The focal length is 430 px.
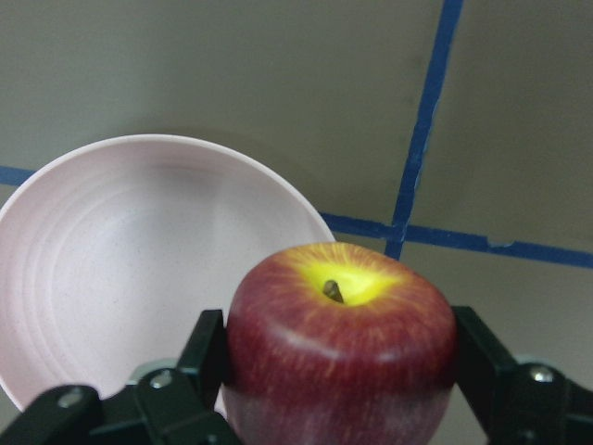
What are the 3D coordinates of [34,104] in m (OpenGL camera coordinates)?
(-0.139, 0.060, -0.223)

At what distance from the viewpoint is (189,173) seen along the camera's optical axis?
226 mm

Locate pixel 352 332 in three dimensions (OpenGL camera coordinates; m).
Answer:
(0.013, -0.030, -0.115)

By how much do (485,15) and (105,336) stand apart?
273 mm

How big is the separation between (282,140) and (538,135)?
0.140 metres

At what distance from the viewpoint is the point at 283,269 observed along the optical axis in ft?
0.466

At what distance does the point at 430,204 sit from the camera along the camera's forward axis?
24.5 cm

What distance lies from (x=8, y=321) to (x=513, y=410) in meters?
0.254

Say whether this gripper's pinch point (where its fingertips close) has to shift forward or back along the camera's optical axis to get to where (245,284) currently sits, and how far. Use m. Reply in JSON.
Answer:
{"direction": "back", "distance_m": 0.018}

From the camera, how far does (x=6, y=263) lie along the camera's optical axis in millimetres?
229

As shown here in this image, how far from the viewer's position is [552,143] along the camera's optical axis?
239 mm

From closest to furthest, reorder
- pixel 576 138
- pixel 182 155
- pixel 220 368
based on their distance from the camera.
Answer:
1. pixel 220 368
2. pixel 182 155
3. pixel 576 138

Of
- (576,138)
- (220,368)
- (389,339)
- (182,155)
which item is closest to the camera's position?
(389,339)

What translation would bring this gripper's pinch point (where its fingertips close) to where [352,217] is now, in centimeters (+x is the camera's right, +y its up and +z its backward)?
(1.6, 4.0, -8.6)

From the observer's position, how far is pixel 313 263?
14.8 centimetres

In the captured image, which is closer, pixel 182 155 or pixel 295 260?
pixel 295 260

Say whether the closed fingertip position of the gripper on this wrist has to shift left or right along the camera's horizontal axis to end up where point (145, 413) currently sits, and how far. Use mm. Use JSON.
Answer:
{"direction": "left", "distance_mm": 46}

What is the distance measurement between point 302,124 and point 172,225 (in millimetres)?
90

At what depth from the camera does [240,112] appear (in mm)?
228

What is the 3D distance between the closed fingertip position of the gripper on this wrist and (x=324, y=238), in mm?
68

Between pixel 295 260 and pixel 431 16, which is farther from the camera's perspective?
pixel 431 16

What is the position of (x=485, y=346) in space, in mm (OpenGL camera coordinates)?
(50, -35, -120)

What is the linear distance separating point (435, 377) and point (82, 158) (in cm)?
18.7

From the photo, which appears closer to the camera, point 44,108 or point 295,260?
point 295,260

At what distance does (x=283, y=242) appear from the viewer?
0.239 m

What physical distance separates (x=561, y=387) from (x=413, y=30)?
181mm

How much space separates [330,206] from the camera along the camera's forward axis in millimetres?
243
